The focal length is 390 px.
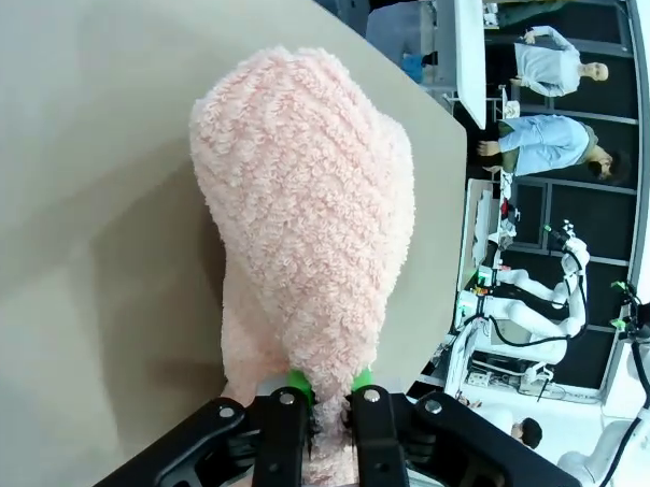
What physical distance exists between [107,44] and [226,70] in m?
0.092

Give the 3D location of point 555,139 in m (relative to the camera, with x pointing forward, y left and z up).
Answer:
(1.829, -1.261, 0.575)

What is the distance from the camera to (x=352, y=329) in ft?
0.389

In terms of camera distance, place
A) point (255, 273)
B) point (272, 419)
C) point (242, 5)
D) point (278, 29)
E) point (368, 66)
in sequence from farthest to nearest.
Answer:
point (368, 66) → point (278, 29) → point (242, 5) → point (255, 273) → point (272, 419)

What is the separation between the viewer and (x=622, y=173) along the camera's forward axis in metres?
1.825

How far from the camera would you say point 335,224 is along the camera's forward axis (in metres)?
0.116

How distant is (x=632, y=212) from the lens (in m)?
3.643

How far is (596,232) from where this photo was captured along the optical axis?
3.923 m

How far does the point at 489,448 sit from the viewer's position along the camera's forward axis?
0.270 ft

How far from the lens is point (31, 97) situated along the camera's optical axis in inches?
5.20

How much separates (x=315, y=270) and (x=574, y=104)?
5.140m

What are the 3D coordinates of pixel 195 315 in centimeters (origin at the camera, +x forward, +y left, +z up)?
(24.4, 8.5, -4.7)

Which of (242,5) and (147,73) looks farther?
(242,5)

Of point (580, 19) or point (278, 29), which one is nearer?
point (278, 29)

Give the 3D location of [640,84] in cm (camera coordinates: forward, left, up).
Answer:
(329.8, -378.8, 193.1)

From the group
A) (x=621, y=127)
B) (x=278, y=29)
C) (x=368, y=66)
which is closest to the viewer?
(x=278, y=29)

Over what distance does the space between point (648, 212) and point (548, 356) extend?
91.81 inches

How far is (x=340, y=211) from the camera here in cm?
11.6

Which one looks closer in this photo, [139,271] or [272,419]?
[272,419]

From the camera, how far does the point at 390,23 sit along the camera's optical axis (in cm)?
275.8

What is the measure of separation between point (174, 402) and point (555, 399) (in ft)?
17.468

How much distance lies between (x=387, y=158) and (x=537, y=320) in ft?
6.931

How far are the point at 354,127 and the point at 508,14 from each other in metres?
2.323
